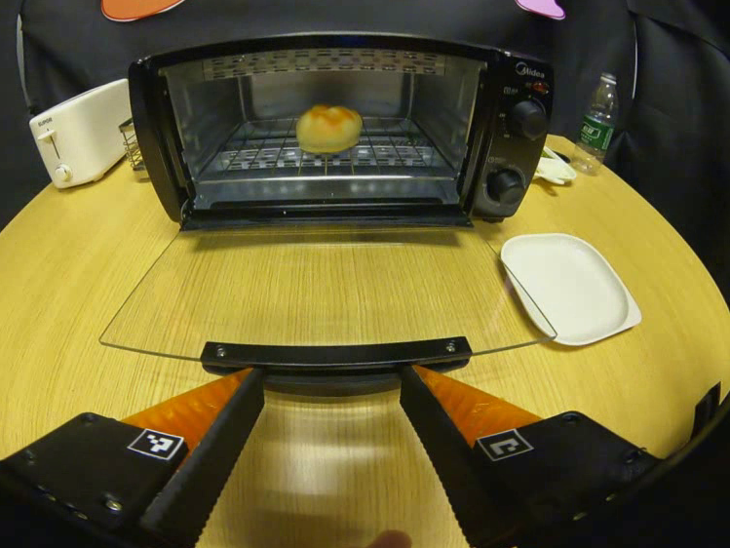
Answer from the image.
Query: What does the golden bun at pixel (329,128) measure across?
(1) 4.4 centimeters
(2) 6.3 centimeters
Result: 2
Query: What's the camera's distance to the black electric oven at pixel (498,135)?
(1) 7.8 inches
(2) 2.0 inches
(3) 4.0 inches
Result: 1
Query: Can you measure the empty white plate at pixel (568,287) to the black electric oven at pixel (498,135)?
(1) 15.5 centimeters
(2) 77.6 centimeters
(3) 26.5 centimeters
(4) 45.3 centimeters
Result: 1
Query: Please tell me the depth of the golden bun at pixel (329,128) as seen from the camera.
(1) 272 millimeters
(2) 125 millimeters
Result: 1
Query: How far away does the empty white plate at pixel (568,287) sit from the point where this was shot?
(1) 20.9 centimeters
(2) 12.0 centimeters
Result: 1
